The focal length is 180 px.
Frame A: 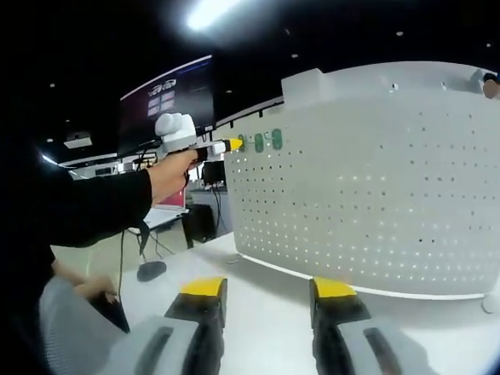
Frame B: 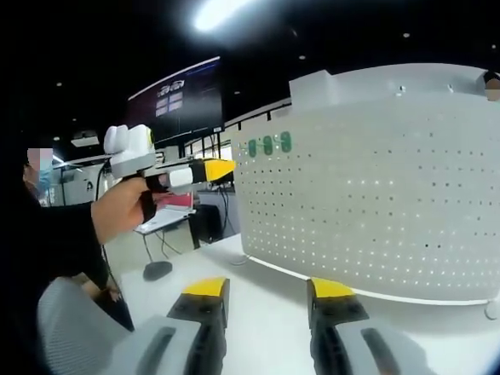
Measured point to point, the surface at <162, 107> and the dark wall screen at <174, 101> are 0.07m apart.
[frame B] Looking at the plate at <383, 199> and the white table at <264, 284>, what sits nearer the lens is the plate.
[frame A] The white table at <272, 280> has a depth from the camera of 0.38m.
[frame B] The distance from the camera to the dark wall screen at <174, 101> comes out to 0.68m.
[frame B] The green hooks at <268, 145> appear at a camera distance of 0.40m.
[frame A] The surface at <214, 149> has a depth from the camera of 0.35m.
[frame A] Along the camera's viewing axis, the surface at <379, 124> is 0.22m out.
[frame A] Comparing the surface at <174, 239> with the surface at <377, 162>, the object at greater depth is the surface at <174, 239>.
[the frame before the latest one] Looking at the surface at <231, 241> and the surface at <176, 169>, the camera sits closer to the surface at <176, 169>.
